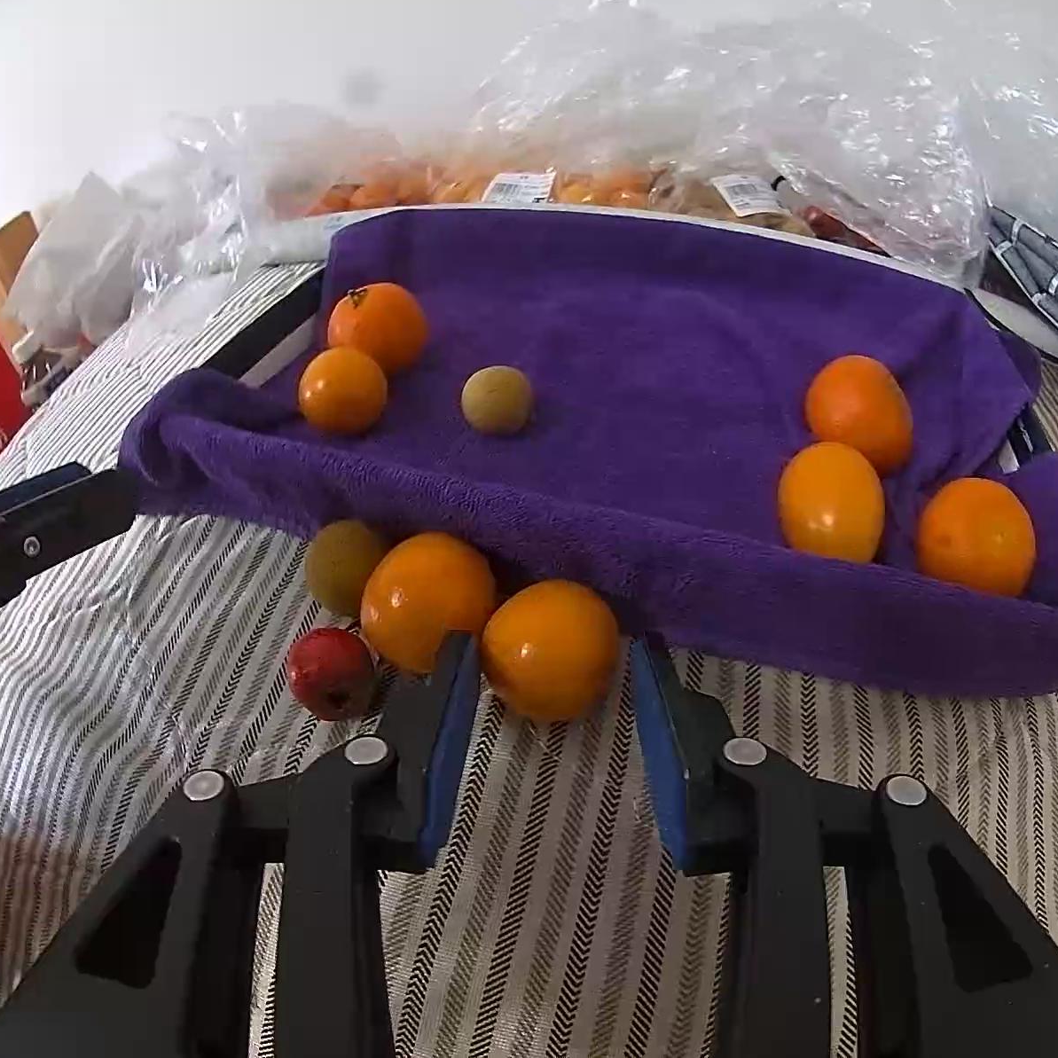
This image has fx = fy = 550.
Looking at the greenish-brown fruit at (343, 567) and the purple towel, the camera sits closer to the greenish-brown fruit.
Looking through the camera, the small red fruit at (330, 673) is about twelve centimetres away.
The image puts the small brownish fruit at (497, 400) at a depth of eighteen centimetres.
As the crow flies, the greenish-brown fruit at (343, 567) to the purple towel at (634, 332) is sixteen centimetres.
